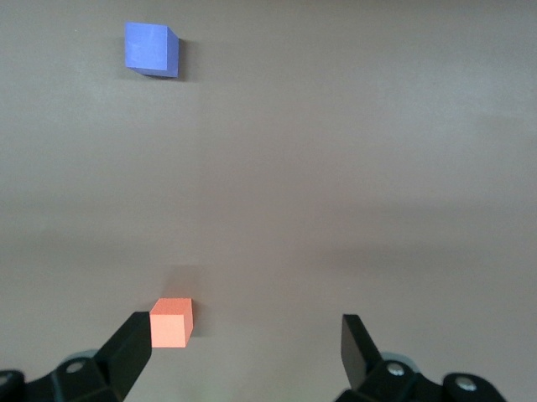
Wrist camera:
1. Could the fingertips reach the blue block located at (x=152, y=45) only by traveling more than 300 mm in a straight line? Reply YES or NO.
YES
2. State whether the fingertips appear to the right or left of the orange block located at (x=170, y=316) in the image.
right
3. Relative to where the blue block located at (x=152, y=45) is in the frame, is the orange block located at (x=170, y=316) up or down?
down
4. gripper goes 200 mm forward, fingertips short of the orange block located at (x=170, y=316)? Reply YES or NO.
YES
